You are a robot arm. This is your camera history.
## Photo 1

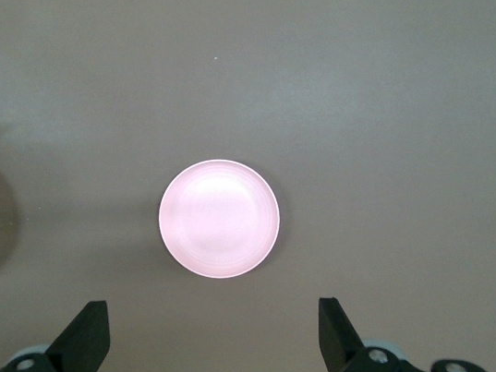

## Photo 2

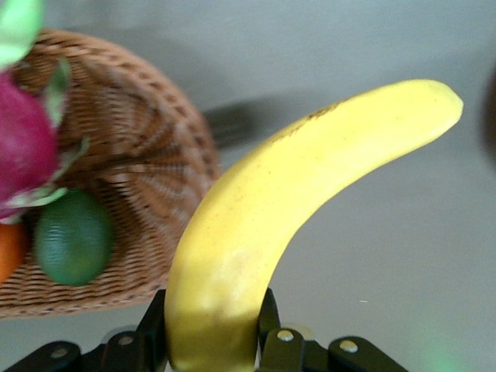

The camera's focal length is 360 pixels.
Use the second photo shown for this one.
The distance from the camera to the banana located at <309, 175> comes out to 13.0 centimetres.
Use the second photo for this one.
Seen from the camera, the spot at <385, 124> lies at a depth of 13.7 centimetres.
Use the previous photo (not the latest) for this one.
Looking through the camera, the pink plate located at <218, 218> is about 59.8 centimetres away.
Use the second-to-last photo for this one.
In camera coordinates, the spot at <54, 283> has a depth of 61.7 centimetres.
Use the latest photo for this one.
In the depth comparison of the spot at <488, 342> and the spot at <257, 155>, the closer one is the spot at <257, 155>.
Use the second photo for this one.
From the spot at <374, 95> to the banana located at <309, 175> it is 4.5 centimetres.
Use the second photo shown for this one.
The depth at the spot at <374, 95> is 14.4 centimetres.
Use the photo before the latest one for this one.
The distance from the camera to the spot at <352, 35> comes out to 56.8 centimetres.
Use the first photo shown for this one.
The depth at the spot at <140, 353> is 63.0 centimetres.
